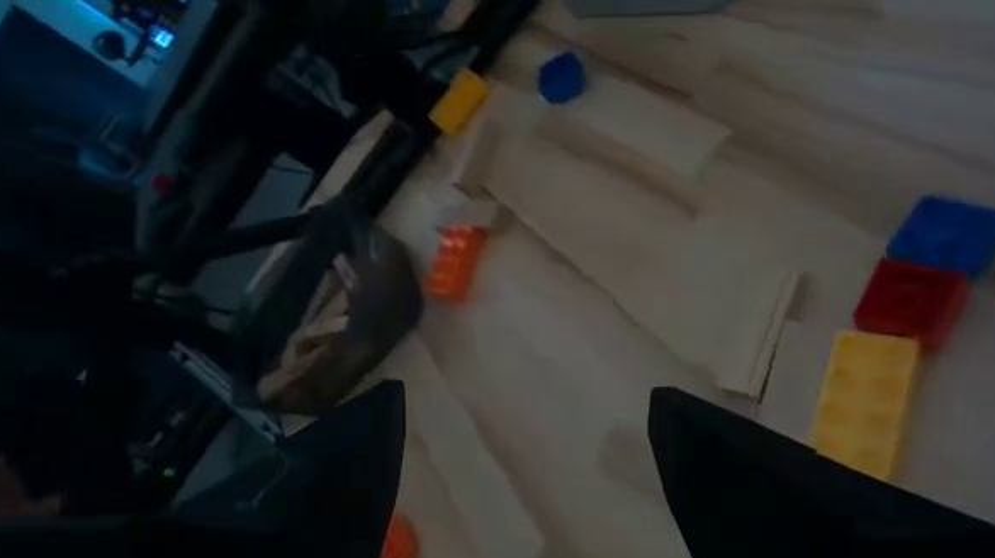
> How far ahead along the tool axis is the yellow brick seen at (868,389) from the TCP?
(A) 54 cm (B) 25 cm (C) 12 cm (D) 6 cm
C
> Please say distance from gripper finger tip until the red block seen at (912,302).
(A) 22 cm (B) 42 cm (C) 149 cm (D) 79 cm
A
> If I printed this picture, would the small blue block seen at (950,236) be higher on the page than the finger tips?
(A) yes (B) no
A
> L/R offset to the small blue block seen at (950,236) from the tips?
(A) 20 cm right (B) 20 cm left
A
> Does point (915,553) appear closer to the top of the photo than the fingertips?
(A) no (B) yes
A
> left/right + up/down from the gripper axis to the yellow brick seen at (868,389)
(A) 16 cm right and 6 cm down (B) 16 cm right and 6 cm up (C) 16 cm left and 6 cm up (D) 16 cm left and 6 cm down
A
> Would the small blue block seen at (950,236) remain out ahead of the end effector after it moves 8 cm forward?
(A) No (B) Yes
B
